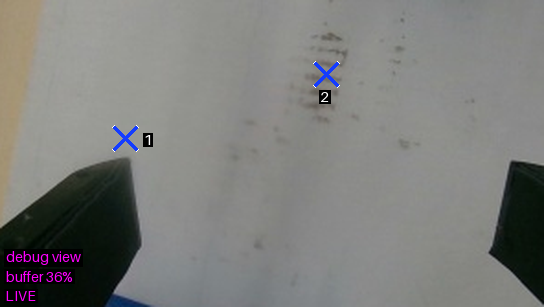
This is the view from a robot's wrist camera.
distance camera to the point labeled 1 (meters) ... 0.353
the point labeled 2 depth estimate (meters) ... 0.324
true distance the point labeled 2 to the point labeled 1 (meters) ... 0.182
